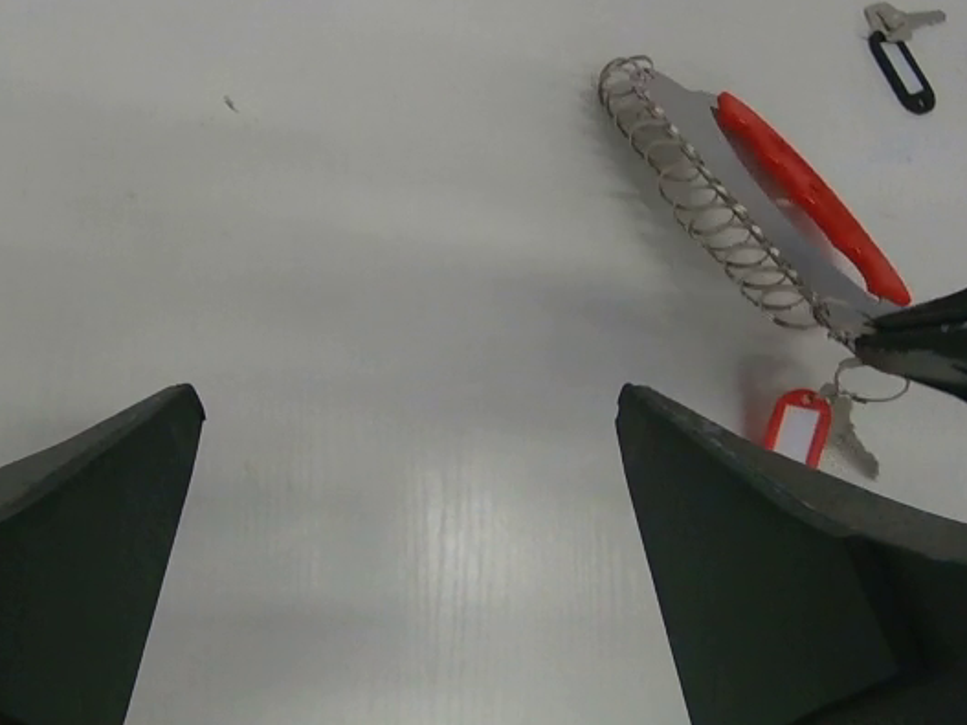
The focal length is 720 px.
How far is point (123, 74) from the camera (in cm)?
25.7
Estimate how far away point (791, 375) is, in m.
0.295
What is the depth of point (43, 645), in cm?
8.8
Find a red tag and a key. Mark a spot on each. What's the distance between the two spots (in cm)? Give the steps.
Red tag: pixel (802, 415), depth ≈ 29.0 cm
Key: pixel (843, 435), depth ≈ 29.4 cm
Offset in the image plane ≈ 2.1 cm
Depth offset = 29.4 − 29.0 = 0.4 cm
Distance = √(offset in the image plane² + depth offset²) = √(2.1² + 0.4²) = 2.1 cm
